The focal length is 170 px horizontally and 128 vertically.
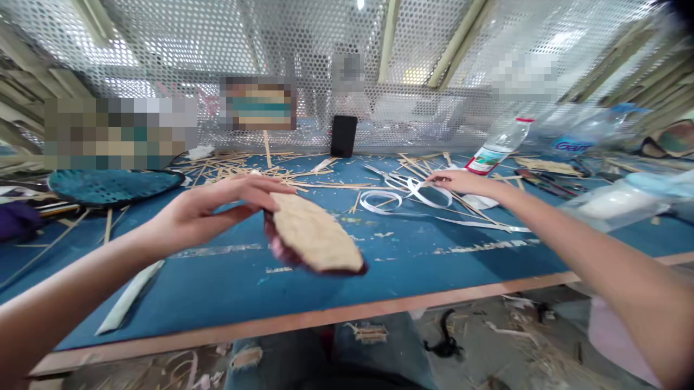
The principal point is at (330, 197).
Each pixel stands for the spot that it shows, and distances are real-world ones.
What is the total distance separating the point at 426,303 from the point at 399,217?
18.7 cm

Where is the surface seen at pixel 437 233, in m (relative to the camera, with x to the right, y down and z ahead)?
(0.206, 0.093, 0.331)

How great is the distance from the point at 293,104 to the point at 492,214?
1.989 feet

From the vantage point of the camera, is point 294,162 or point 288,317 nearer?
point 288,317

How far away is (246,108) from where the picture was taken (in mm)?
424

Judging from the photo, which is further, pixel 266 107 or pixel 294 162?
pixel 294 162

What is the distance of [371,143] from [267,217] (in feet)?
2.241

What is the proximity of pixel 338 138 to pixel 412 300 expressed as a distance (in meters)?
0.550

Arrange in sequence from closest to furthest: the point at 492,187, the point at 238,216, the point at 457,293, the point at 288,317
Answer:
the point at 238,216, the point at 288,317, the point at 457,293, the point at 492,187

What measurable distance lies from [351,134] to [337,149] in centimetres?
7.5

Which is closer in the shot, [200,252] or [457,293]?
[457,293]

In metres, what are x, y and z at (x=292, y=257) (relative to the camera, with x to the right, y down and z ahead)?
(-0.034, 0.069, 0.147)

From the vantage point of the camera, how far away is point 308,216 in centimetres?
24.2

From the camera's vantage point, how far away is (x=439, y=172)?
0.405 m

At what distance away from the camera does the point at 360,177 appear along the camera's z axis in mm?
488

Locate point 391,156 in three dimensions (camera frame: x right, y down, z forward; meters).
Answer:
(0.221, -0.197, 0.627)

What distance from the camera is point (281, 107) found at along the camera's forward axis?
454mm

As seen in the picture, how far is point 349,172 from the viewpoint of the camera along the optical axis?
1.680 feet

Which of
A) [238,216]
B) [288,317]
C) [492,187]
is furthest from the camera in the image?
[492,187]

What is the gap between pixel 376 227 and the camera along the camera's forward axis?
33.6 cm

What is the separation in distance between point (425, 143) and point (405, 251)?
68.2cm

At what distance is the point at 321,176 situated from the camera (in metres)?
0.483

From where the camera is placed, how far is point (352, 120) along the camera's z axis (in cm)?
53.0
